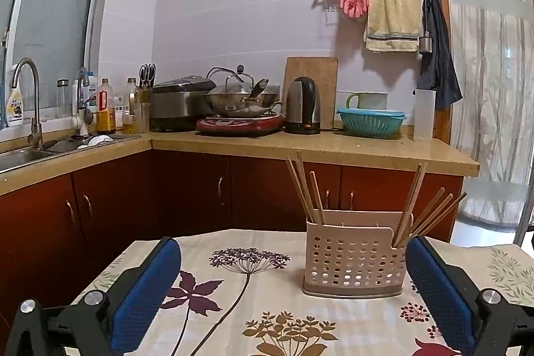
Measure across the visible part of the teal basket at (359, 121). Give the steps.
Physical size ≈ 23.5 cm
Edge pixels: (342, 121), (400, 125)
Size in pixels = √((400 − 342)² + (125 − 121)²) = 58 px
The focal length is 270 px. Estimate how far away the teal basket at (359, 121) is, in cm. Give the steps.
Distance = focal length × physical size ÷ size in pixels = 270 × 23.5 ÷ 58 = 109.4 cm
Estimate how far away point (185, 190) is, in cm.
96.4
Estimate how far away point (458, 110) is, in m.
1.30
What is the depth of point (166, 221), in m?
1.03
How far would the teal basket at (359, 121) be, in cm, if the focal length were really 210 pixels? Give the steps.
Distance = focal length × physical size ÷ size in pixels = 210 × 23.5 ÷ 58 = 85.1 cm
